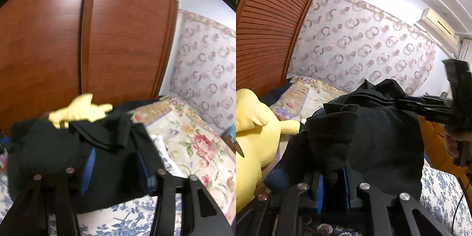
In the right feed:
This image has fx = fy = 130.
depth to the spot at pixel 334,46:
173 cm
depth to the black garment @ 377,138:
16 cm
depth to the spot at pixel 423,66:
191 cm
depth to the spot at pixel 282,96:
72 cm
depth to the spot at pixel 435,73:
200 cm
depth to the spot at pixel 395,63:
192 cm
